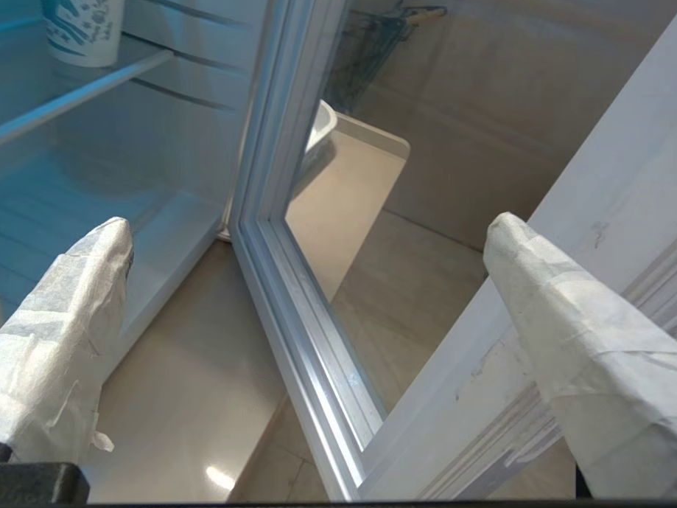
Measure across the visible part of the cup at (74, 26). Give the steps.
Real size ≈ 5.5 cm
Endpoints: (46, 26), (121, 26)
Apparent size = 121 − 46 = 75 px
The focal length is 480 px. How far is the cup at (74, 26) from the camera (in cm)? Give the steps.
Distance from the camera = focal length × real size / apparent size = 480 × 5.5 / 75 = 35.2 cm
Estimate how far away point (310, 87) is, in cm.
43.3
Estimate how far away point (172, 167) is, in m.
0.518
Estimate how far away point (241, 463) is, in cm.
39.4
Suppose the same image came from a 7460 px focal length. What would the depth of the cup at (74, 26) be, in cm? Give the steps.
Distance from the camera = focal length × real size / apparent size = 7460 × 5.5 / 75 = 547.1 cm
